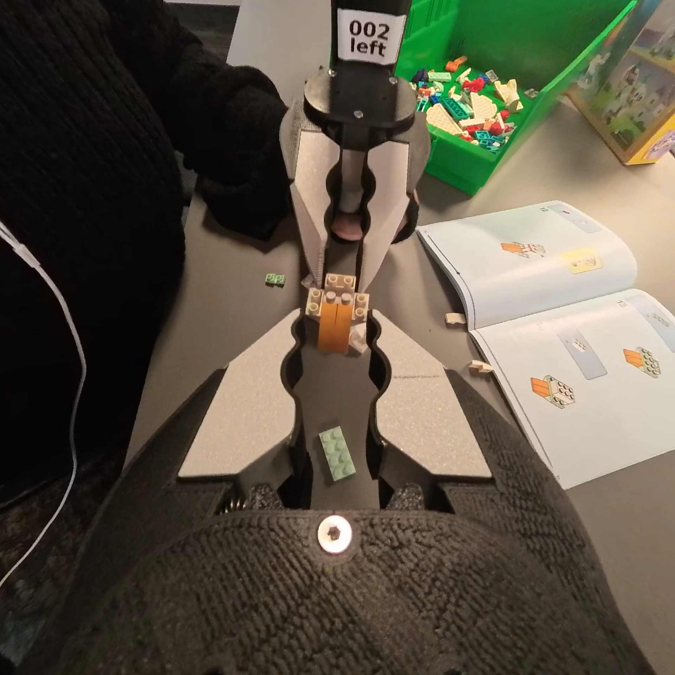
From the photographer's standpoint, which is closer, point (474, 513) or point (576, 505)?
point (474, 513)

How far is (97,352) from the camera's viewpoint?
0.198m

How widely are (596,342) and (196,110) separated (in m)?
0.420

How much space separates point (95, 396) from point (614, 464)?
38.1cm

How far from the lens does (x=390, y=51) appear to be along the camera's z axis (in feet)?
0.586

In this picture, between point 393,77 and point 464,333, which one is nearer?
point 393,77

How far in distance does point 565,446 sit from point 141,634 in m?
0.254

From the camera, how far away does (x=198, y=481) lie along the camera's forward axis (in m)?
0.063

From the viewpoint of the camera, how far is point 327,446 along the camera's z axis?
19.8 cm

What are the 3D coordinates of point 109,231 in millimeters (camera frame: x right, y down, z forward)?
(-147, -68, 183)

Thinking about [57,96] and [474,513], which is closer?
[474,513]

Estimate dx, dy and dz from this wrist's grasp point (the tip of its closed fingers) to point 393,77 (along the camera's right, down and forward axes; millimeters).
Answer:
(37, -159, 35)

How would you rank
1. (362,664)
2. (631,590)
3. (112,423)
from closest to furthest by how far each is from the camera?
(362,664) → (631,590) → (112,423)

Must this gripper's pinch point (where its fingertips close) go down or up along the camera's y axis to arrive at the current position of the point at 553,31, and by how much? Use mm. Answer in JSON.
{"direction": "up", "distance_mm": 375}

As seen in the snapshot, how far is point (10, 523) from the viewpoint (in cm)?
24.8

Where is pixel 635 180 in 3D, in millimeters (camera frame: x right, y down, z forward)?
(349, -184, 333)

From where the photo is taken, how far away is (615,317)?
0.244 meters

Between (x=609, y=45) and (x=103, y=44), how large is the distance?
53.7 cm

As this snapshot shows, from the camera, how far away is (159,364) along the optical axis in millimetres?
222

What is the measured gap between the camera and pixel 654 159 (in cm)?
34.0

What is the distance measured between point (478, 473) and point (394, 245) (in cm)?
25.1

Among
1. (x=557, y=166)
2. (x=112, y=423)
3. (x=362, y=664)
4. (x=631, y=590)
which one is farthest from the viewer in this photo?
(x=557, y=166)

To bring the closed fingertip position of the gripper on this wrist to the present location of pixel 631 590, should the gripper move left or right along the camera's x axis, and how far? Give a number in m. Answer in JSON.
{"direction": "right", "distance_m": 0.178}

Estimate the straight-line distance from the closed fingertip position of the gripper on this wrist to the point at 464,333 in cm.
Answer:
14.1

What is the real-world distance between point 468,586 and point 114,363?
25.5cm

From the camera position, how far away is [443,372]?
9.3cm

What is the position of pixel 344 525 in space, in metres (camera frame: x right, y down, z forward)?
(0.001, 0.034, 0.052)
